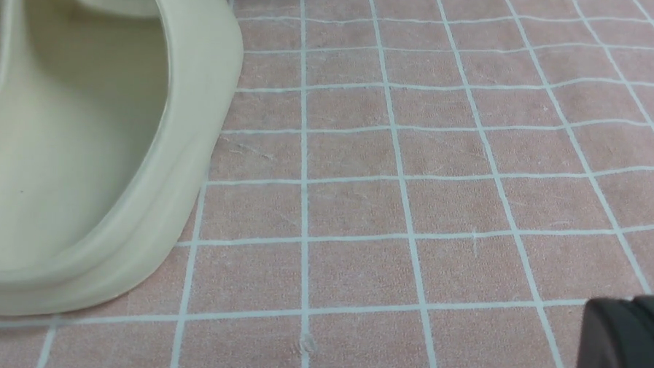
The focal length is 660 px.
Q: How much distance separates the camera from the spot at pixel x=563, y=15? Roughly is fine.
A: 0.45 meters
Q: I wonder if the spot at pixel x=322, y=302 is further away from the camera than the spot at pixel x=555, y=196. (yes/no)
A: no
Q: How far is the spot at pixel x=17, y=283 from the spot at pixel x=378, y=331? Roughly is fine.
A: 0.14 meters
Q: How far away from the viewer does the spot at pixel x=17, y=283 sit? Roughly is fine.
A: 0.25 meters
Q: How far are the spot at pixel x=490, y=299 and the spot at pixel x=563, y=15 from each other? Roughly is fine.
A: 0.26 meters
